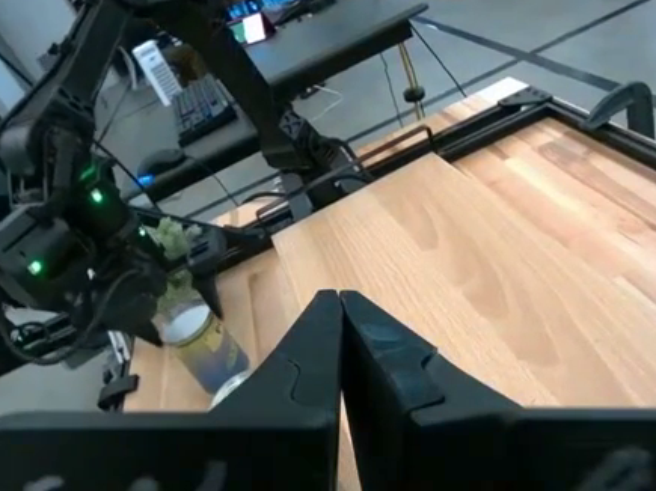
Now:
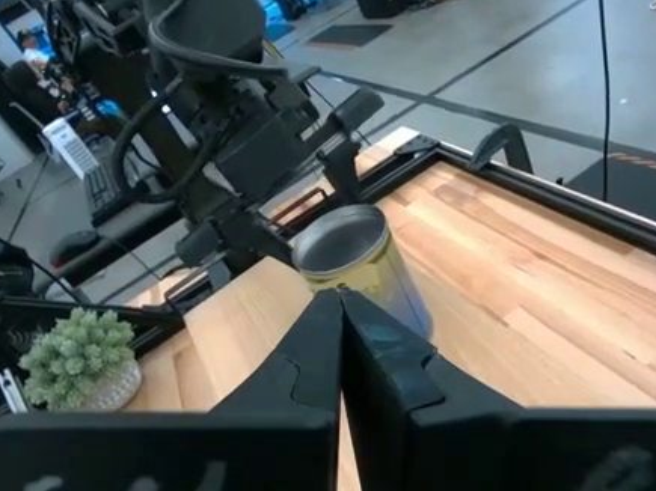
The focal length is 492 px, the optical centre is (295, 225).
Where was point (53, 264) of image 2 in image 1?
[141, 177]
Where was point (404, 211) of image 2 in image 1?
[502, 165]
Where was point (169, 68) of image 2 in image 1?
moved
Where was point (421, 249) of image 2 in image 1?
[517, 205]
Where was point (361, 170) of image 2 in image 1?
[458, 119]
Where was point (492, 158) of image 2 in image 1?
[611, 119]
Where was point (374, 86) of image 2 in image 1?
[471, 37]
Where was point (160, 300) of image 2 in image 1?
[240, 223]
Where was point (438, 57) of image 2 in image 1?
[547, 11]
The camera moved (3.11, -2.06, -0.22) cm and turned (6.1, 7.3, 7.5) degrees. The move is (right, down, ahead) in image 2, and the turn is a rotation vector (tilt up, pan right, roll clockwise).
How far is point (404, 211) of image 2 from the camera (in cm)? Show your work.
Match in image 1: (502, 165)
Lens distortion: small
Without the rotation = (502, 165) rotated by (-6.1, -7.3, -7.5) degrees = (425, 198)
Disparity in x = 425 − 404 = 21 px
Pixels from centre = 425 − 295 = 130 px
Depth = (focal length × move right − pixels from centre × move ahead) / disparity = (492 × 3.11 − 130 × (-0.22)) / 21 = (1530.12 − (-28.6)) / 21 = 1558.72 / 21 = 74.2 cm
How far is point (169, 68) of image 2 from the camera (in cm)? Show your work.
Match in image 1: it moved, so can't triangulate
Depth ≈ 30.0 cm
